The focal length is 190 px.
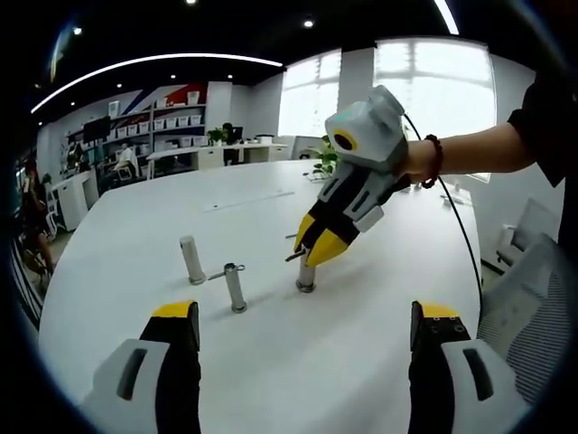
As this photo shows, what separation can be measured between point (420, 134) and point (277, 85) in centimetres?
360.7

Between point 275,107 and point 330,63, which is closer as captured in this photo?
point 330,63

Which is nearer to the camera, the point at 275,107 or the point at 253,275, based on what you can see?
the point at 253,275

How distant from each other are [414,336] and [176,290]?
0.262 metres

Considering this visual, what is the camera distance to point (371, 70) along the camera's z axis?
200.8 centimetres

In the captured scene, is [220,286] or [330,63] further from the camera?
[330,63]

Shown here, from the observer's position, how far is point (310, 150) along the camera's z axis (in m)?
1.987

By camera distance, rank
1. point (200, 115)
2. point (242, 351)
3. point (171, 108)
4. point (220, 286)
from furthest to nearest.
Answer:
point (200, 115)
point (171, 108)
point (220, 286)
point (242, 351)

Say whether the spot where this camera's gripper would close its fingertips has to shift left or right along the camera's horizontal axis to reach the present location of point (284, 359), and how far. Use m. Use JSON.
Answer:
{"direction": "left", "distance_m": 0.019}

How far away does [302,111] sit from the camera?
11.345ft

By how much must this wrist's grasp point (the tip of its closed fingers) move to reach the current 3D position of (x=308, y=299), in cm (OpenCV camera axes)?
(0.6, 4.0, 10.6)

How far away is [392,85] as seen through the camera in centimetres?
189.5

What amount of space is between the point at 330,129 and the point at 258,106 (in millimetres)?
5486

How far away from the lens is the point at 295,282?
24.6 cm

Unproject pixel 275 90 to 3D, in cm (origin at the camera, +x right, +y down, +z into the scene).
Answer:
(-61.7, -317.1, 390.5)

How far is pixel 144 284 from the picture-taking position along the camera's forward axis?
0.194 meters

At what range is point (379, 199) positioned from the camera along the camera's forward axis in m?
0.182

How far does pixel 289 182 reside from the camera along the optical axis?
0.730 metres

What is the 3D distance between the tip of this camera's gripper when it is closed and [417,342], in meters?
0.073

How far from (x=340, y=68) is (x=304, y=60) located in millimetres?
1063

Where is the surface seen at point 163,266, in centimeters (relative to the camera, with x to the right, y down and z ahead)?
(-21.6, 7.3, 23.7)

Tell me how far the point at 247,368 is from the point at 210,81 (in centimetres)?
594.0

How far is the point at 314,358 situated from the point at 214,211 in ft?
1.315

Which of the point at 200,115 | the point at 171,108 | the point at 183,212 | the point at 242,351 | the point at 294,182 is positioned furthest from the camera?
the point at 200,115

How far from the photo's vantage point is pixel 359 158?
192 mm

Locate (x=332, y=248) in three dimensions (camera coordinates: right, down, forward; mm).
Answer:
(33, 29, 193)

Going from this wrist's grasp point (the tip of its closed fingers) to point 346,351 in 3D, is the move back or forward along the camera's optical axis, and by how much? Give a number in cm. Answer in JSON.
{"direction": "forward", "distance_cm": 4.0}
